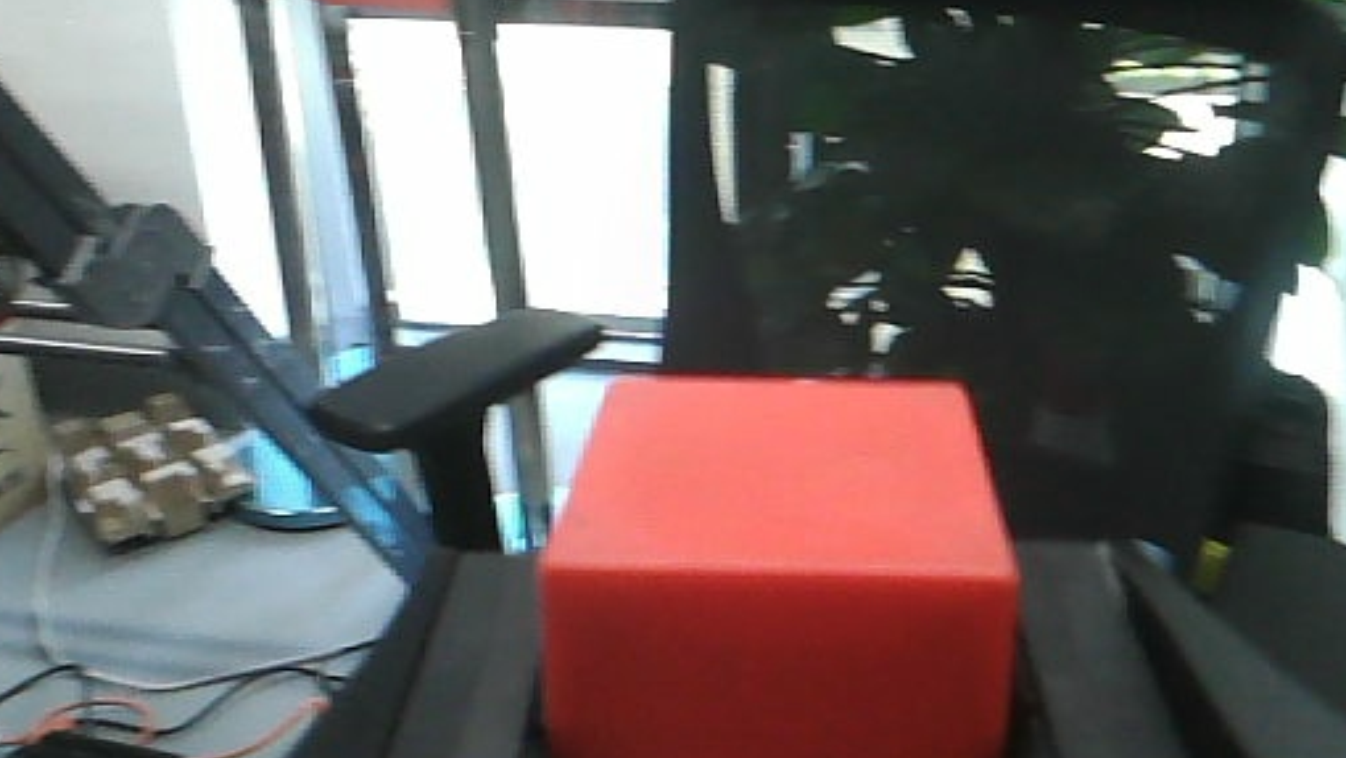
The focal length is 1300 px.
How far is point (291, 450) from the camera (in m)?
1.40
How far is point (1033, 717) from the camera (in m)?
0.09
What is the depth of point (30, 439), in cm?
203.1
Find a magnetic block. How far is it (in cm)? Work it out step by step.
Location: (777, 566)
Endpoints: (545, 654), (1012, 664)
Size in the image = √((1012 − 545)² + (664 − 654)²) = 467 px
True size ≈ 3.1 cm
Distance = focal length × true size / size in the image = 1300 × 3.1 / 467 = 8.6 cm
